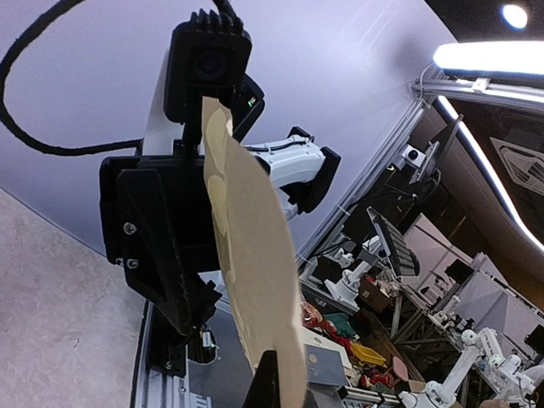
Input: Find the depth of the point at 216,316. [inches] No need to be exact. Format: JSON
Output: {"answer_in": 27}
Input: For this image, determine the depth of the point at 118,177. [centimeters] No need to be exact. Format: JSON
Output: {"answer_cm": 14}
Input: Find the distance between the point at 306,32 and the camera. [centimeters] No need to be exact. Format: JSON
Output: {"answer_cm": 60}
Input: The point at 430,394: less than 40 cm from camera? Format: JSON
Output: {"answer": false}
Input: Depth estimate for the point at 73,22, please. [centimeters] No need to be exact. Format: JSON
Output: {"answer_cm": 49}
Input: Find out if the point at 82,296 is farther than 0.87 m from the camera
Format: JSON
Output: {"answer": false}
